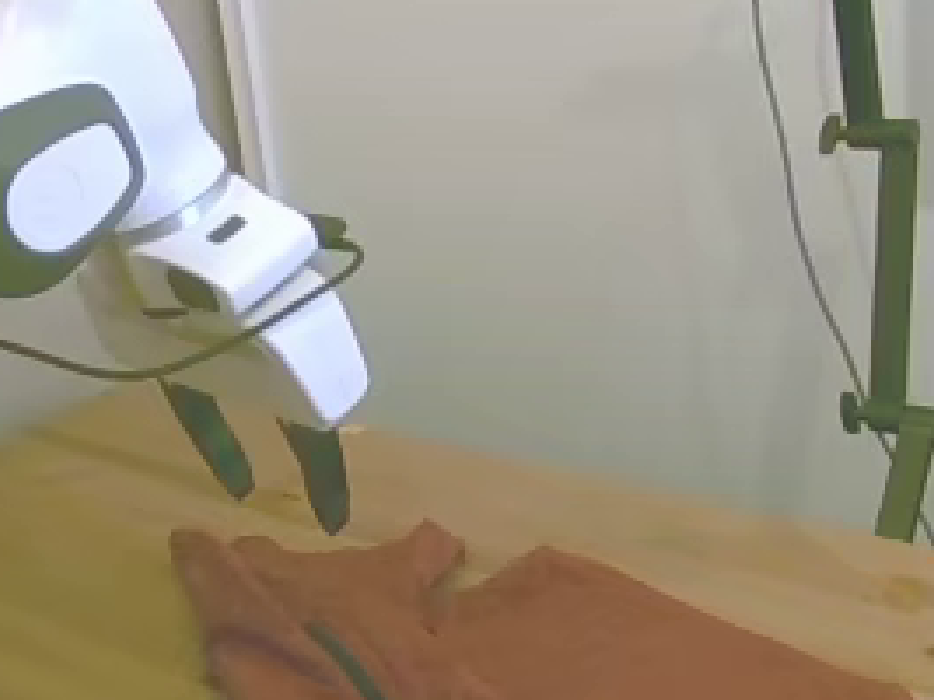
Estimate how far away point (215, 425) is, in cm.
82.2
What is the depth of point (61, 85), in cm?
63.3
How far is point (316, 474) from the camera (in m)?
0.767
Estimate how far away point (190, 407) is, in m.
0.823
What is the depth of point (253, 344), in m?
0.714
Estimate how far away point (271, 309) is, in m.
0.681
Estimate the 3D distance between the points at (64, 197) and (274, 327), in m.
0.124
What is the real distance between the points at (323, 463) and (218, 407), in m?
0.086
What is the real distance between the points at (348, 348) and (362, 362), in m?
0.012
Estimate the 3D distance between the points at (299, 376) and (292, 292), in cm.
4.1
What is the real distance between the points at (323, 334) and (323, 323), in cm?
0.5
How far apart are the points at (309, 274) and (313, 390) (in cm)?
5.7
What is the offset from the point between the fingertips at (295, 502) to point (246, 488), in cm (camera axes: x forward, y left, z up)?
1.9, 3.0, 0.5
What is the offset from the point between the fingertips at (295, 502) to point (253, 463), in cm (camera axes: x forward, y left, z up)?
2.1, 2.6, 1.9
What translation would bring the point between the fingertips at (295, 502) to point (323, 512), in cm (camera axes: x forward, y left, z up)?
-4.5, -1.7, 0.3
